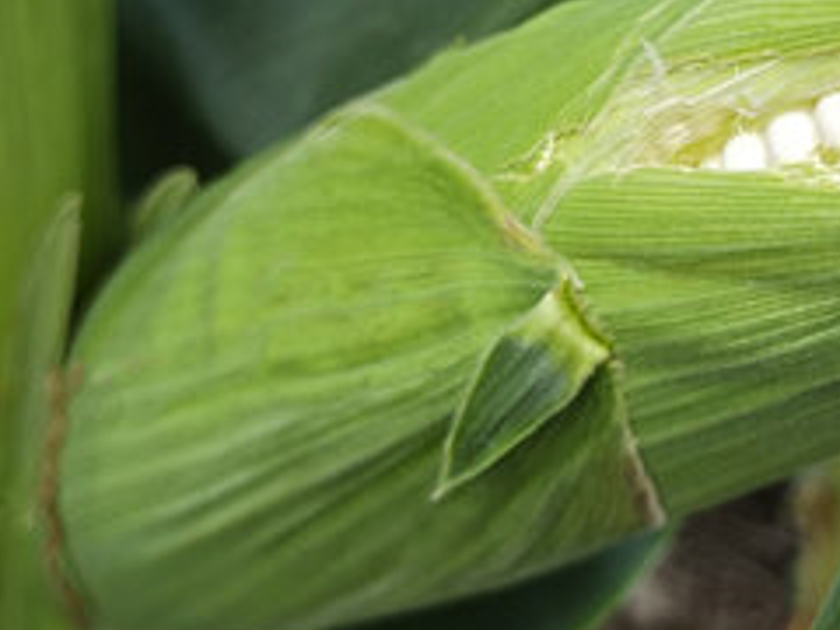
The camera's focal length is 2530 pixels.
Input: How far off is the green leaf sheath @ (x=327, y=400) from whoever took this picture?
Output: 29.3 cm.
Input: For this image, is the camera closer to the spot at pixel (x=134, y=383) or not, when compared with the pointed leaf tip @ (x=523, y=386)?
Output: No.
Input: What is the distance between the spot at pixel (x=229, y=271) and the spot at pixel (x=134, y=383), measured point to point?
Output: 2.4 cm.
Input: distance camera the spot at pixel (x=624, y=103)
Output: 27.1 cm.
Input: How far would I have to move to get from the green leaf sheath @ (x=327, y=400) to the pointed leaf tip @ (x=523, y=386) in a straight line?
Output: 3.4 cm.
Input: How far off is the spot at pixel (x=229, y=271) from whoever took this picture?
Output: 30.9 cm.
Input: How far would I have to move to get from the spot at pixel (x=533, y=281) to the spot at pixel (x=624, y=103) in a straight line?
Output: 2.1 cm.
